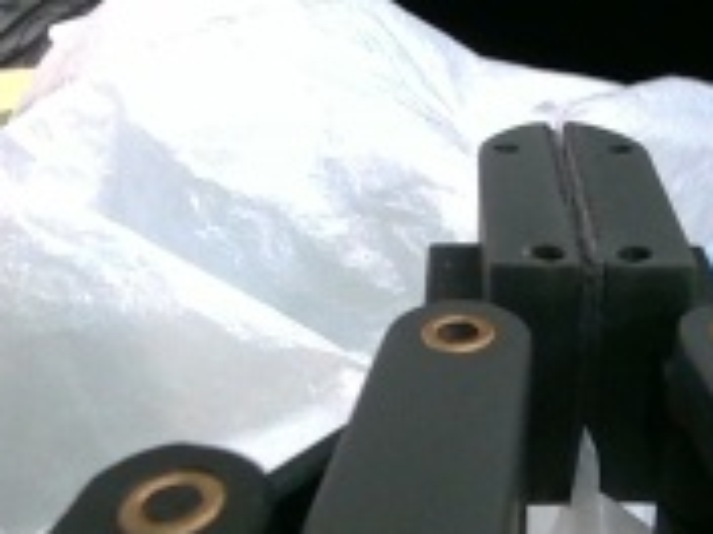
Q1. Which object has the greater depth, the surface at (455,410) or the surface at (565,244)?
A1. The surface at (565,244)

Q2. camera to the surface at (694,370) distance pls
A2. Approximately 2.7 inches

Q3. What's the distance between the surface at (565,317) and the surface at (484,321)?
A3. Approximately 0.5 inches

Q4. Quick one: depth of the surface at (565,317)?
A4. Approximately 3.3 inches

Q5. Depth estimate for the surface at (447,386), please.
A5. Approximately 2.7 inches

